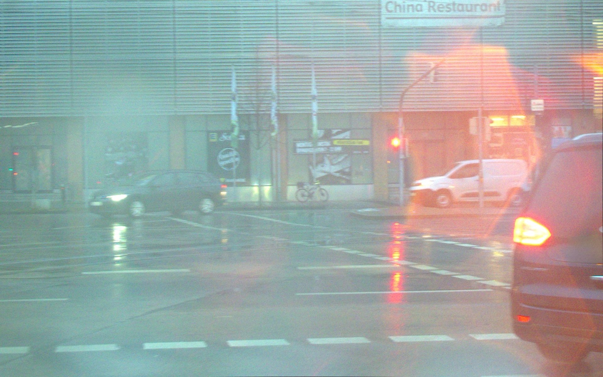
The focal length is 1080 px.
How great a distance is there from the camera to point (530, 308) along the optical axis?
272 inches

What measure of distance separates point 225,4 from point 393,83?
9706 millimetres

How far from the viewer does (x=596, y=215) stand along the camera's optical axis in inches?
261

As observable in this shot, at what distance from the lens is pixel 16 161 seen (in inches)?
2305

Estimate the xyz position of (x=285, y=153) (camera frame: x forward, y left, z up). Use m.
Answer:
(56.86, 0.73, 1.61)

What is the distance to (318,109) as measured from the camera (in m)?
56.3

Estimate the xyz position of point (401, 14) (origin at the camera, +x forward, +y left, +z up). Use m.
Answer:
(56.25, -5.32, 8.81)

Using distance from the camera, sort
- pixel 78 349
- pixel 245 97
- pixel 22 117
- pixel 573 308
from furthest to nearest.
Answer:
pixel 22 117, pixel 245 97, pixel 78 349, pixel 573 308

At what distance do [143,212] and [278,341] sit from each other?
23763mm

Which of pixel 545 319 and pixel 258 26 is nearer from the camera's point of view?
pixel 545 319

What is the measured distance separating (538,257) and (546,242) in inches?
4.7

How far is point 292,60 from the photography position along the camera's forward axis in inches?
2216

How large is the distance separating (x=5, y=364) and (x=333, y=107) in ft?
159

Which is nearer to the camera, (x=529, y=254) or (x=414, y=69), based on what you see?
(x=529, y=254)

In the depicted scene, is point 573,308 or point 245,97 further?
point 245,97

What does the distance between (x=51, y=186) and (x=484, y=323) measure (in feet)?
177

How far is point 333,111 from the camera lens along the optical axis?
56255mm

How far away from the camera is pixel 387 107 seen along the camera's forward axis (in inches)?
2223

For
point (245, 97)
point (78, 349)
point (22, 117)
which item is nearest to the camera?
point (78, 349)

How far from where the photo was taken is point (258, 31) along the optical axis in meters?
56.2

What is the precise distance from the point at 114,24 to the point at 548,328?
51371mm

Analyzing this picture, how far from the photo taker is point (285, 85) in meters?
56.3

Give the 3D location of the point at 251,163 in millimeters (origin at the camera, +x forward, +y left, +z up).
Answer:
(56814, 2542, 1110)
